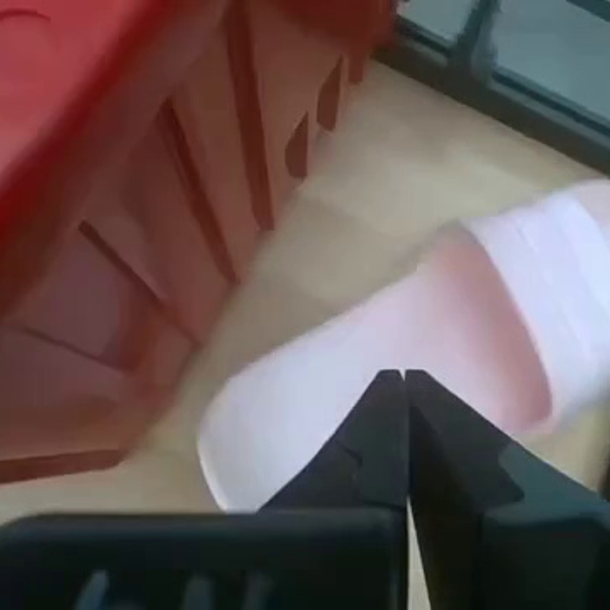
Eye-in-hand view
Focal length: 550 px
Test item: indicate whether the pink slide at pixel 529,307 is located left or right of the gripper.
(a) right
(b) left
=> a
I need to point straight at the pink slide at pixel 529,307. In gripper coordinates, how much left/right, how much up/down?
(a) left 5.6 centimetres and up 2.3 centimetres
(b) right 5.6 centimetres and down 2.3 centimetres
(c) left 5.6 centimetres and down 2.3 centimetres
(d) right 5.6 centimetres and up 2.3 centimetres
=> b
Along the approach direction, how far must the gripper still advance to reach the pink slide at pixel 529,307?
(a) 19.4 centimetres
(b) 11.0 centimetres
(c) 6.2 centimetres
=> b
